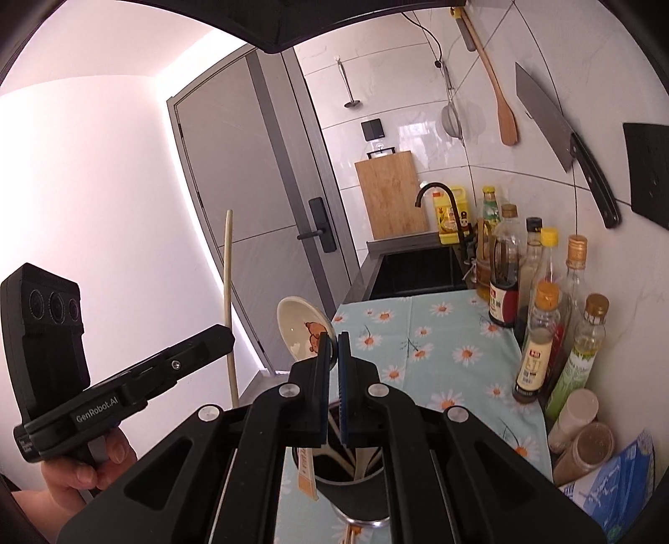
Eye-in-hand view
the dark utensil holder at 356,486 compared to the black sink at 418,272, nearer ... dark utensil holder
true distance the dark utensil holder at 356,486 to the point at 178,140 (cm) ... 182
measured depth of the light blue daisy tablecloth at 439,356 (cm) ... 47
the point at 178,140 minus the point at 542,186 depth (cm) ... 93
